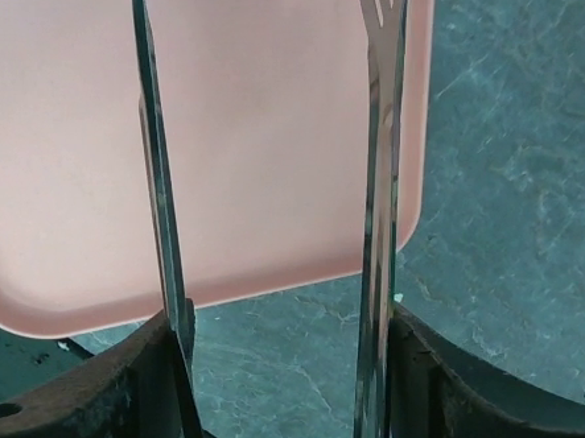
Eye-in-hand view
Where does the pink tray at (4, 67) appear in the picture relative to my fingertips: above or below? above
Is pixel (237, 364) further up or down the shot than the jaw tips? down
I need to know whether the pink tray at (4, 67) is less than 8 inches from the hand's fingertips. yes
